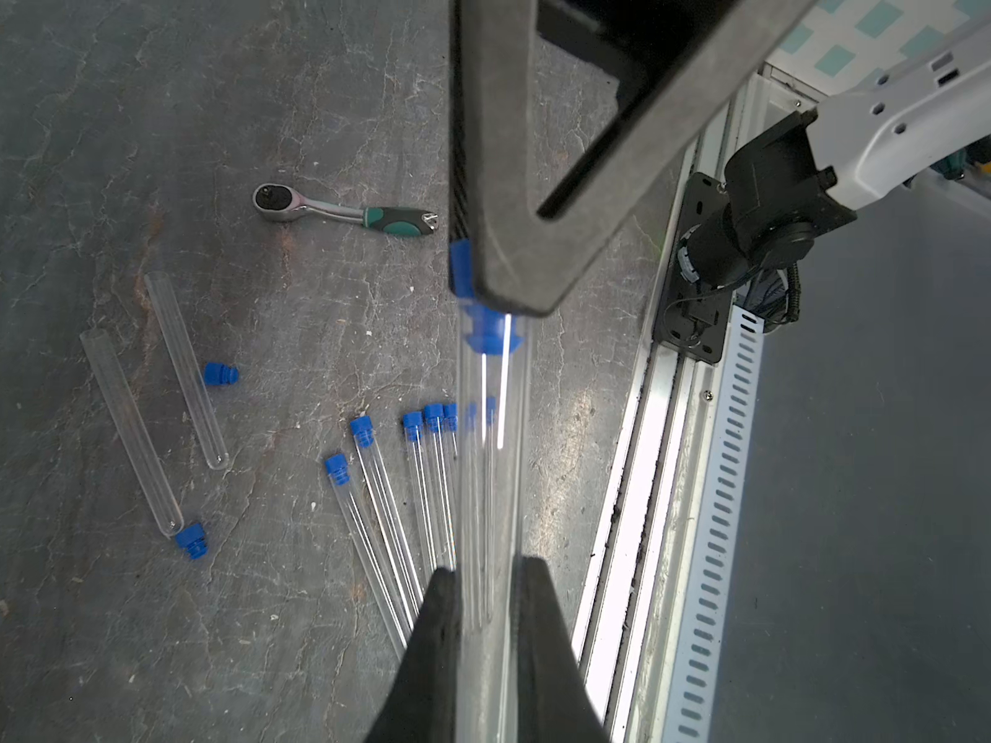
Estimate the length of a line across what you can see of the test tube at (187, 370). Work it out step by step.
Real size ≈ 15.2 cm
Edge pixels: (154, 272), (221, 468)
Size in pixels = sqrt((221 - 154)^2 + (468 - 272)^2) = 207 px
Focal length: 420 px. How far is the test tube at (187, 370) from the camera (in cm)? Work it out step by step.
Distance = focal length * real size / size in pixels = 420 * 15.2 / 207 = 30.8 cm
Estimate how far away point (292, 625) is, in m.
0.289
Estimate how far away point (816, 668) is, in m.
0.354
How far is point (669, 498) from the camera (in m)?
0.368
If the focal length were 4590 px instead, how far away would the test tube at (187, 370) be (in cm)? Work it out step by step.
Distance = focal length * real size / size in pixels = 4590 * 15.2 / 207 = 337.0 cm
